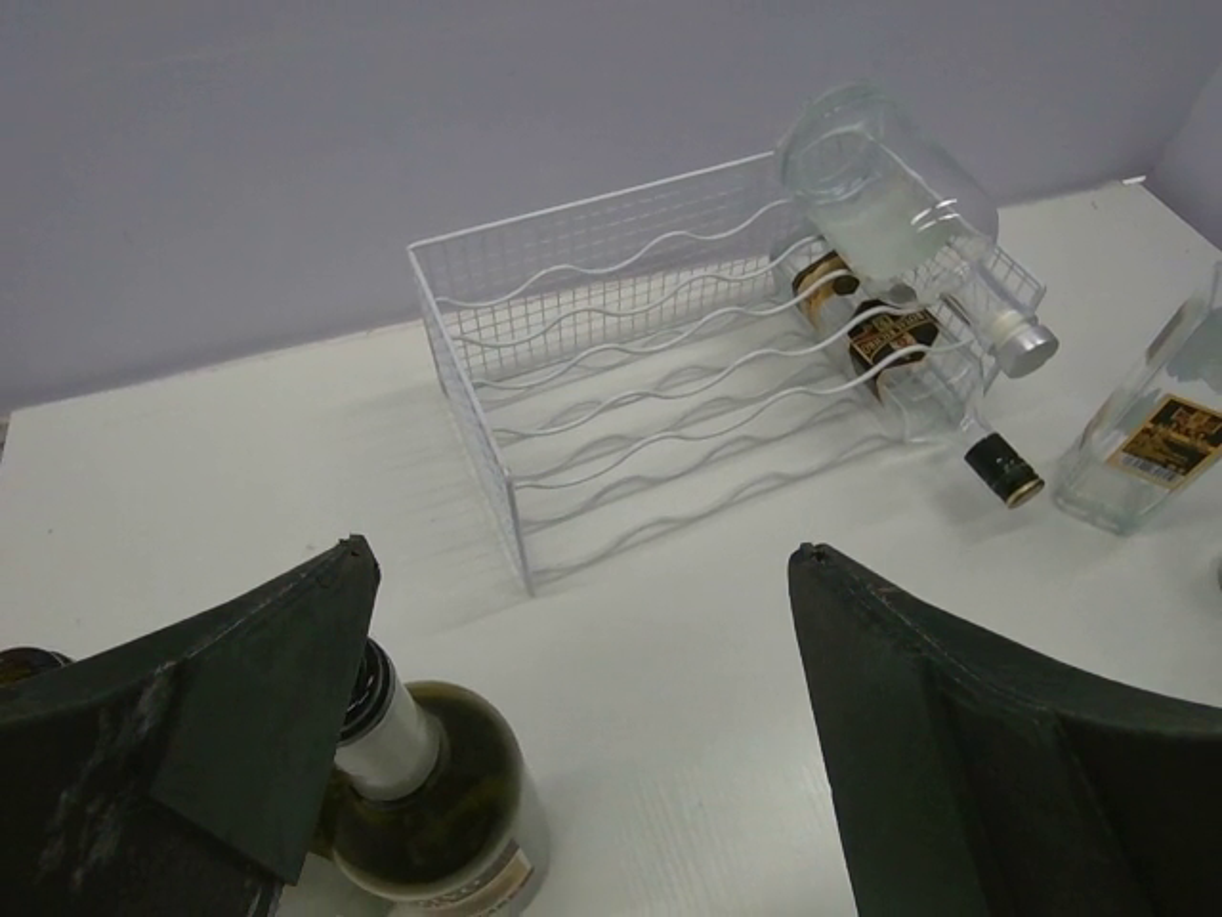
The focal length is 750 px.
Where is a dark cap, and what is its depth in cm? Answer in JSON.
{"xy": [1003, 469], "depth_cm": 50.6}
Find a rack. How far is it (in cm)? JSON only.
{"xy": [621, 342], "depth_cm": 64.4}
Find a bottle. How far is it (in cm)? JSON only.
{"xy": [1152, 440], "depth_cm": 47.1}
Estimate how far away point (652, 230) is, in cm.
59.2
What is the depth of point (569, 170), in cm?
59.5
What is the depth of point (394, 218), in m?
0.58
